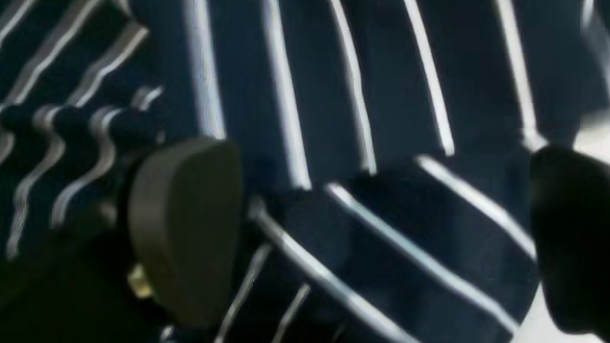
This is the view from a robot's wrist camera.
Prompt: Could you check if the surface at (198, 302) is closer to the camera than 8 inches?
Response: yes

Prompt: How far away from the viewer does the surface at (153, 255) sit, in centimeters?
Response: I'd estimate 7.5 centimeters.

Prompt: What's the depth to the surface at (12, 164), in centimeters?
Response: Roughly 26.3 centimeters from the viewpoint.

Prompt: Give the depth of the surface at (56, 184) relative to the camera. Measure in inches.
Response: I'd say 10.0 inches.

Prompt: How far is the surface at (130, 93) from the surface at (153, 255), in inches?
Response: Around 7.1 inches.

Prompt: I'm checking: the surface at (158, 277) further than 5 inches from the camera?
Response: no

